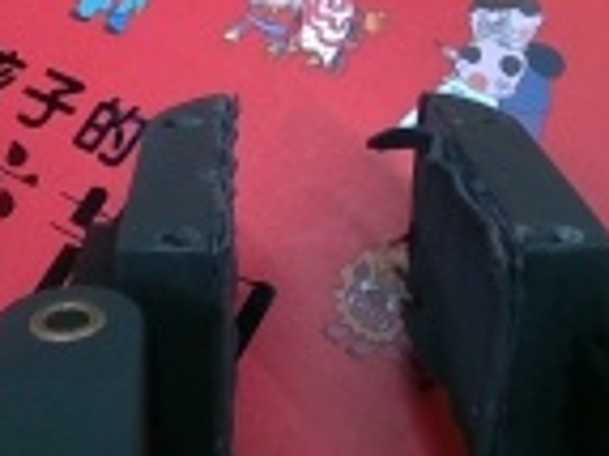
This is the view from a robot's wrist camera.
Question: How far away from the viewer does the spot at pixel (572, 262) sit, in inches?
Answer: 2.8 in

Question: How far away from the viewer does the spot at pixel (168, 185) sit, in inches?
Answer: 3.1 in

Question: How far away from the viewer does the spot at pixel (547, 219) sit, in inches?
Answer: 2.9 in

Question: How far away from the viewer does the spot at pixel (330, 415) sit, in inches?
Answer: 4.3 in

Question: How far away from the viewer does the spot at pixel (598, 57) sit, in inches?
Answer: 4.8 in

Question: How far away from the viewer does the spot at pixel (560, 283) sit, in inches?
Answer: 2.8 in

